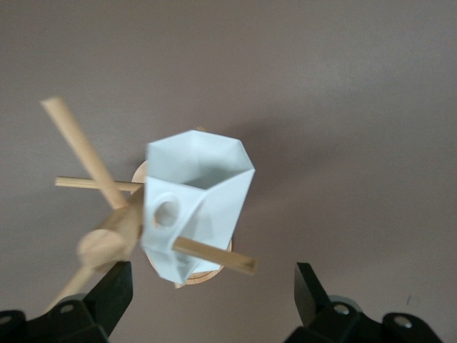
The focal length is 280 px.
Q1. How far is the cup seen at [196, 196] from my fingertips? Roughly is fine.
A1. about 5 centimetres

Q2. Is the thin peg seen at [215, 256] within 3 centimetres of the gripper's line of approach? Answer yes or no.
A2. yes

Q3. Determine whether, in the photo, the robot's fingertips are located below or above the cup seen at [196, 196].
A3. below

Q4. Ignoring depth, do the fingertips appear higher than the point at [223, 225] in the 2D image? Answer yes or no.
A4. no

